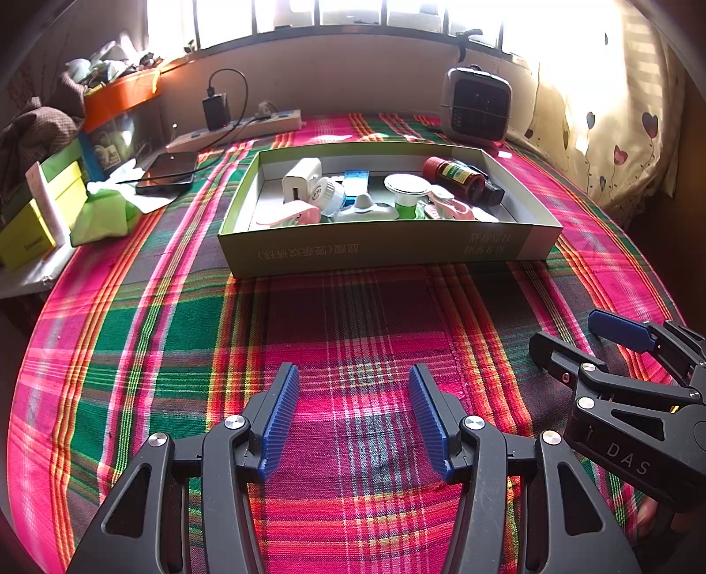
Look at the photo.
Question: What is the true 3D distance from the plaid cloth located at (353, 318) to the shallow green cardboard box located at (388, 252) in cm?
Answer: 4.6cm

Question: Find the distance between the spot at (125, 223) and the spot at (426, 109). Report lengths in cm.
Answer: 61.5cm

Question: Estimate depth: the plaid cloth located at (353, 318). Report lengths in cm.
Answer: 15.0cm

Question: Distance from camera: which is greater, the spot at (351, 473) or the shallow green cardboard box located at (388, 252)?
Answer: the shallow green cardboard box located at (388, 252)

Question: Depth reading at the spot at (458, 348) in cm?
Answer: 13.7cm

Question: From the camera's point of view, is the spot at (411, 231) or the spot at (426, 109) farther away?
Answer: the spot at (426, 109)

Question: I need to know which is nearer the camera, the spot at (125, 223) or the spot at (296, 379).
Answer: the spot at (296, 379)

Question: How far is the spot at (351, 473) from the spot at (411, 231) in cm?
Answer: 12.9cm

